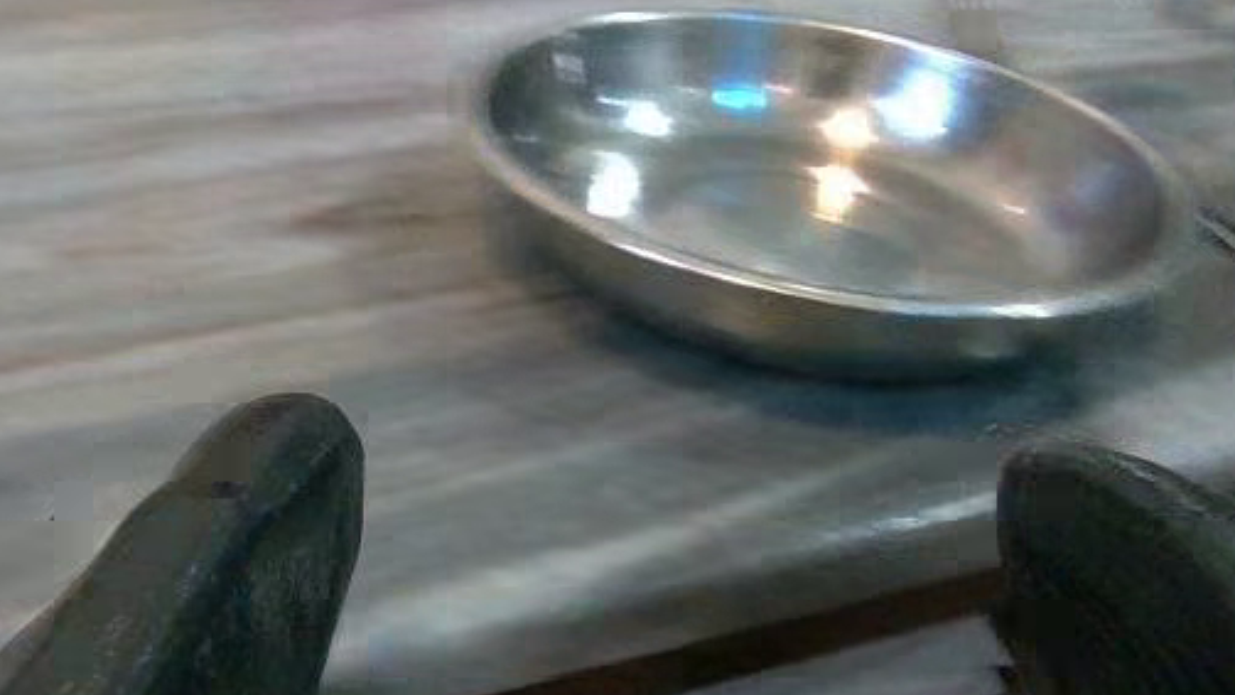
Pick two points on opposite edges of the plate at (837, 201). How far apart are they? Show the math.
Physical span ≈ 13.7 cm
Endpoints: (473, 124), (1172, 272)
Span in the image = √((1172 - 473)² + (272 - 124)²) = 714 px
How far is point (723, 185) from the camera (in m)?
0.249
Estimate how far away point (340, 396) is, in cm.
17.4
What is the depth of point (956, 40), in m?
0.384
